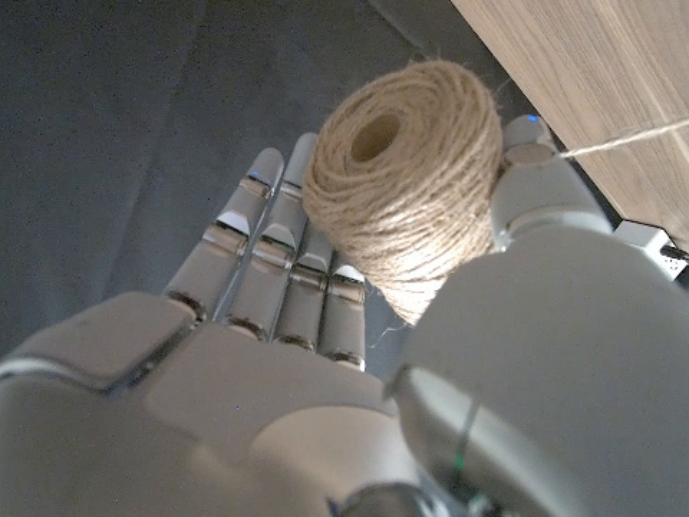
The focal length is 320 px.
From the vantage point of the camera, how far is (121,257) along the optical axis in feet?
1.493

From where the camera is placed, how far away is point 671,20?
35.8 cm

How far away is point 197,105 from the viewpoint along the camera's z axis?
1.413 feet

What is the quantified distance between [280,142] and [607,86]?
447mm

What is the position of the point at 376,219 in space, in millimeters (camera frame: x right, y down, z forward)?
(9, -11, 99)

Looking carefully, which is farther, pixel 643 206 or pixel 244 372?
pixel 643 206

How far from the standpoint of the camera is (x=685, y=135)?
0.467 meters

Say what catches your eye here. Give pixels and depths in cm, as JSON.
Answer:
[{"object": "spool", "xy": [409, 178], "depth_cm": 9.3}]

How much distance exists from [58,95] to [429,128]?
51.9 cm

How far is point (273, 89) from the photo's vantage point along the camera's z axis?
0.450m

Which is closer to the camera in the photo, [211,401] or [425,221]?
[211,401]

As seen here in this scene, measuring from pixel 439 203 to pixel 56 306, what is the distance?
600mm

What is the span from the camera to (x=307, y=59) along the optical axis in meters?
0.452

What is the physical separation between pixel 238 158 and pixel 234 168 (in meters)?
0.015

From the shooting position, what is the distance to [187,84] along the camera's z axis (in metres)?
0.421

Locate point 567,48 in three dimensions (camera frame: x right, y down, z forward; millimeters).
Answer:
(286, -251, 453)

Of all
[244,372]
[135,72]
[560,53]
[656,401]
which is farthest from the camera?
[560,53]

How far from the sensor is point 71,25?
0.373m
